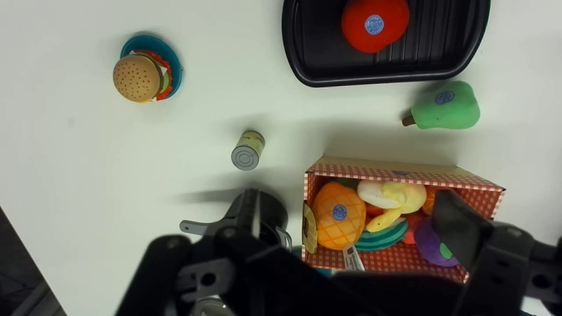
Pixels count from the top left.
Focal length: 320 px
Is the point at [310, 229] more distant from the camera than 110 centimetres? -> No.
What's the distance to the point at [352, 258] from the camera position, in centimetres? -> 43.4 centimetres.
Along the viewing direction, how far away is pixel [74, 49], in centimetres? -> 49.8 centimetres.
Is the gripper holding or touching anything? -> It doesn't appear to be holding anything, though its dark parts block some of the view near the box and the pot.
In the actual world, the box at [382, 169] is how far from pixel [91, 140], in centimetres? -> 49.9 centimetres.
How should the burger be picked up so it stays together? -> Gently, keeping it level
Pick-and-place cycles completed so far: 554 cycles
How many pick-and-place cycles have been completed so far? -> So far, 554 cycles have been completed.
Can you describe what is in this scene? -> A white table holds a set of play food and kitchen items, seen from above. A red and white checked box is filled with colorful toy food, and around it are a burger on a blue plate, a small can, a green pear, a black pot and a black tray with a red item on it. Dark gripper parts show along the bottom of the view.
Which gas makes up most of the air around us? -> Nitrogen
